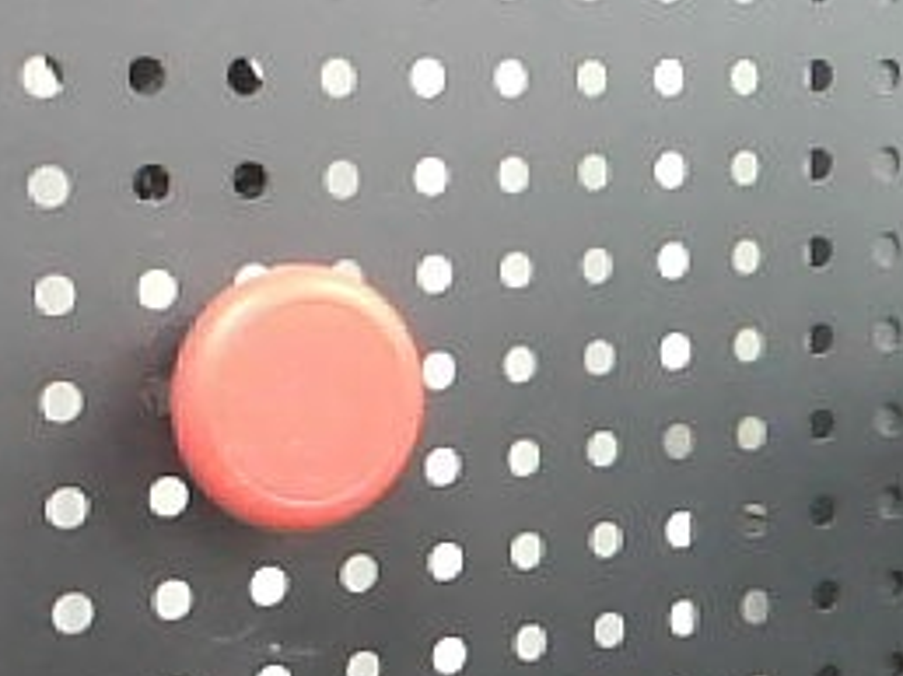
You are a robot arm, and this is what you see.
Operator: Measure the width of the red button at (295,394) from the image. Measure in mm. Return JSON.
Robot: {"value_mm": 38}
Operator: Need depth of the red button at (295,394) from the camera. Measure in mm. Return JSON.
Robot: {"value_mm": 253}
